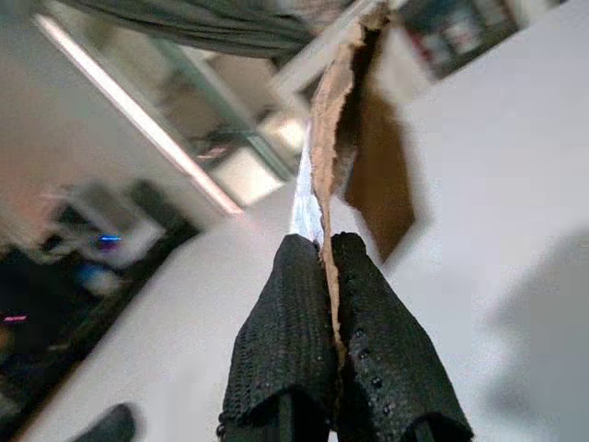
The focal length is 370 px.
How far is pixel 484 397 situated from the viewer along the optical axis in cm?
16.0

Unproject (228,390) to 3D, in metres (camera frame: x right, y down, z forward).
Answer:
(-0.011, 0.030, 0.064)

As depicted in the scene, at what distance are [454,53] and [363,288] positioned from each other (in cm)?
105.3

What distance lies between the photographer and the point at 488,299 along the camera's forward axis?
199 mm

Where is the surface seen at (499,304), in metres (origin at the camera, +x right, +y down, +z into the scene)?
(0.106, 0.046, 0.192)

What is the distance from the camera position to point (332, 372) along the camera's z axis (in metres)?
0.059

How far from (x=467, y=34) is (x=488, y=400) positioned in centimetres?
98.4

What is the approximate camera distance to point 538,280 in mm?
187

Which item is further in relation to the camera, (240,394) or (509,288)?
(509,288)

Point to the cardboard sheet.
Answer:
[367, 152]

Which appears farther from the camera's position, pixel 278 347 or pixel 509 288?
pixel 509 288

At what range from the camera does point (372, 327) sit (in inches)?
2.44

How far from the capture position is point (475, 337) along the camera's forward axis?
0.186 metres

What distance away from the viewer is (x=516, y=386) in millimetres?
155

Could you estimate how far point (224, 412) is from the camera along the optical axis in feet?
0.209

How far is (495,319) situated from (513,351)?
0.070 feet
